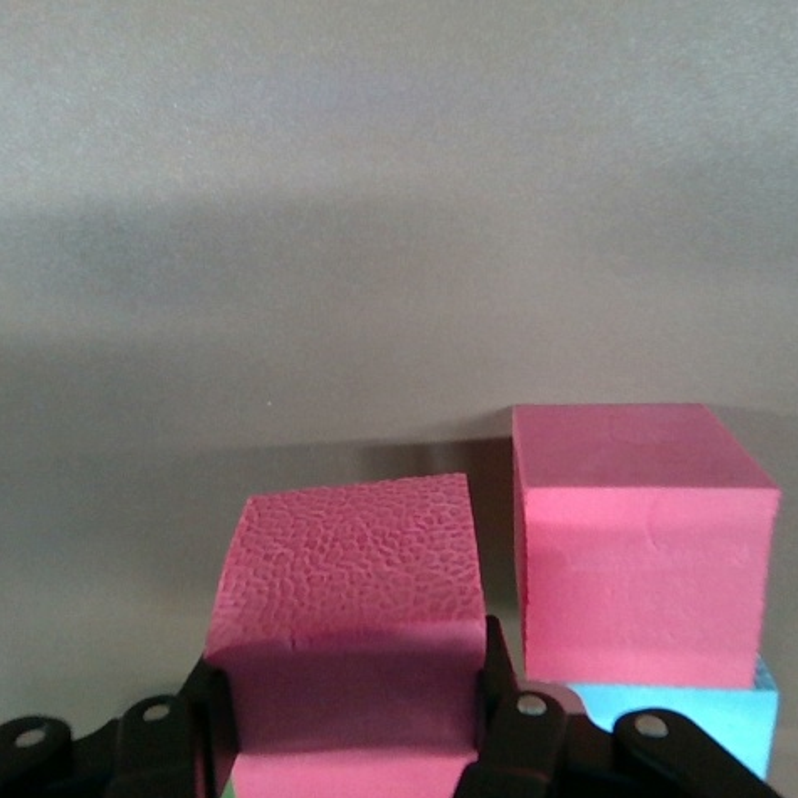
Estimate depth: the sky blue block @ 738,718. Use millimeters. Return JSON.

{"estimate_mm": 175}

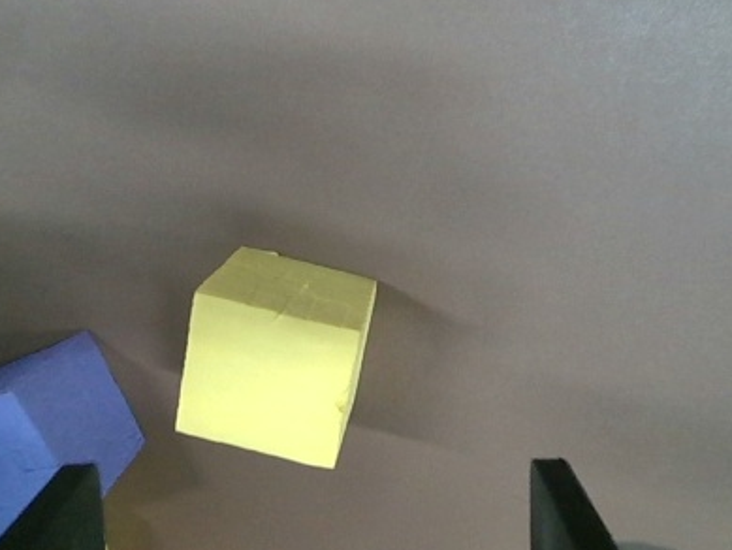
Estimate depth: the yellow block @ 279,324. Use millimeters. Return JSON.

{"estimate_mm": 264}

